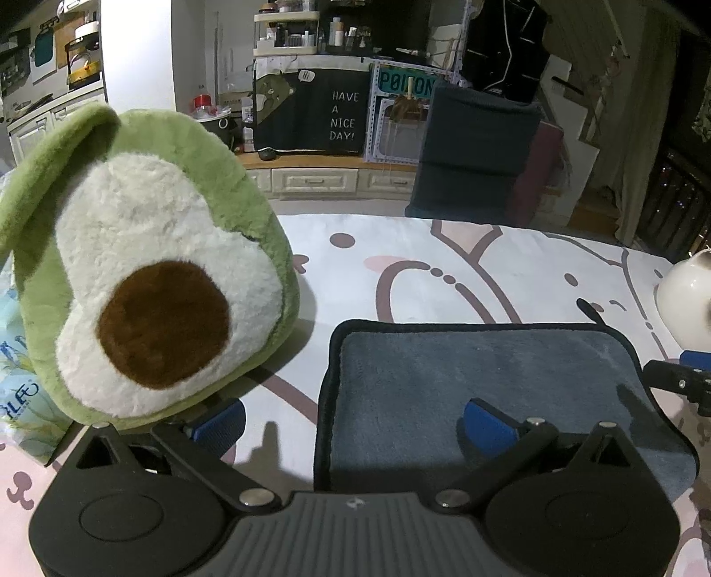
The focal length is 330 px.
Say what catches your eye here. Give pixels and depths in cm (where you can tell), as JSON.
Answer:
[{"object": "green avocado plush", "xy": [147, 275], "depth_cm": 13.4}, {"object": "grey towel", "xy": [480, 377], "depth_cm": 21.2}, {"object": "dark chair", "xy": [475, 150], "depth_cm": 86.1}, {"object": "plastic packet", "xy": [17, 377]}]

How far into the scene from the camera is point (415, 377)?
8.18 inches

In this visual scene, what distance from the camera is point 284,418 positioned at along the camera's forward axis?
0.19 metres

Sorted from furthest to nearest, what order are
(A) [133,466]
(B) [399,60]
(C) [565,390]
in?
(B) [399,60], (C) [565,390], (A) [133,466]

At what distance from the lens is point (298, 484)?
16.7 cm

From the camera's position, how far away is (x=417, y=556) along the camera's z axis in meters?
0.04

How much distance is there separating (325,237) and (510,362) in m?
0.20

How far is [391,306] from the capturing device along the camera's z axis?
0.26m

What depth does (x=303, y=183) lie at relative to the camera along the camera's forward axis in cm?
173.9

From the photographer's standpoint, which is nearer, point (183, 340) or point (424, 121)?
point (183, 340)

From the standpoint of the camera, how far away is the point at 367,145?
1640 millimetres

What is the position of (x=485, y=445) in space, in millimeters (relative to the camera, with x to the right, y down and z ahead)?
(52, 49, 120)

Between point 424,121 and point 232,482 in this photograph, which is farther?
point 424,121

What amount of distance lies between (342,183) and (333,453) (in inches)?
71.55

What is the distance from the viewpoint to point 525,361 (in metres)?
0.23

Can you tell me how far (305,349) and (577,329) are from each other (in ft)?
0.80

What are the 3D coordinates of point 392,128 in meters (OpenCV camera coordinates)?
(0.202, -1.047, 1.551)

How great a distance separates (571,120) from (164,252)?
229.9 cm
